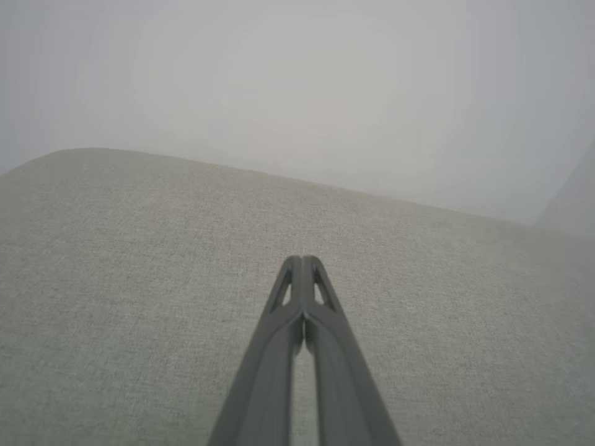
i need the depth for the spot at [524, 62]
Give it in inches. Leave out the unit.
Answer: 21.9
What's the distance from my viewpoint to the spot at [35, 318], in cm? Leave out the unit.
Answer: 21.0
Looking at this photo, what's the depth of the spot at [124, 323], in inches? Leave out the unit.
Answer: 8.6
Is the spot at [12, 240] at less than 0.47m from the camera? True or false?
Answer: True.
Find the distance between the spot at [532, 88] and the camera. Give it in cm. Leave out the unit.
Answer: 58.2
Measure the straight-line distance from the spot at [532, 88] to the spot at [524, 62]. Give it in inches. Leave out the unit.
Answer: 2.4
